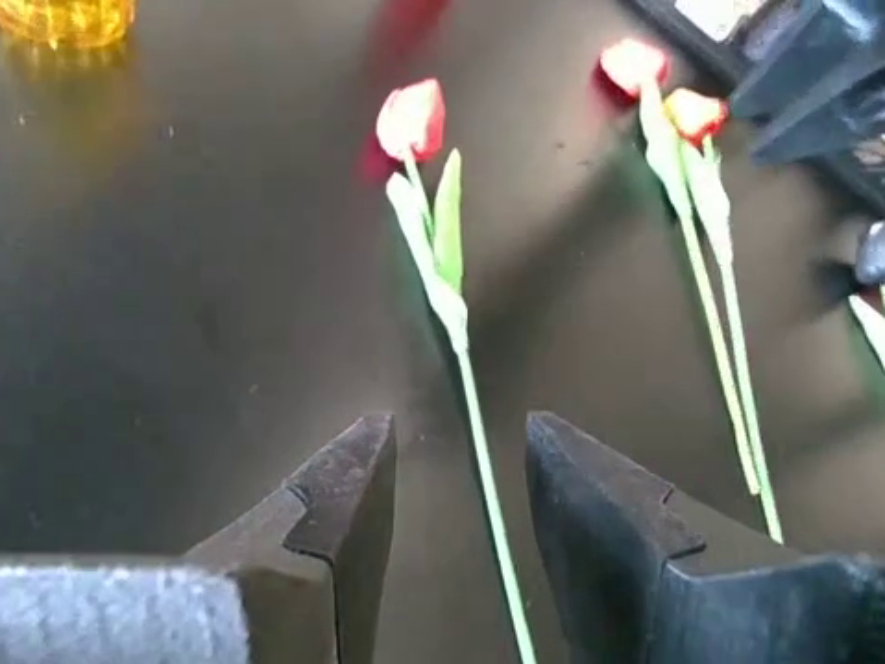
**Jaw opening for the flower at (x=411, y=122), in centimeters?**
3.6 cm

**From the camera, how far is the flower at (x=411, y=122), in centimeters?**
31.9 cm

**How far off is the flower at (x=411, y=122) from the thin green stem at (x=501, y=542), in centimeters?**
21.6 cm

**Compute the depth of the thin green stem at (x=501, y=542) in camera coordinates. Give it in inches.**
10.3 in

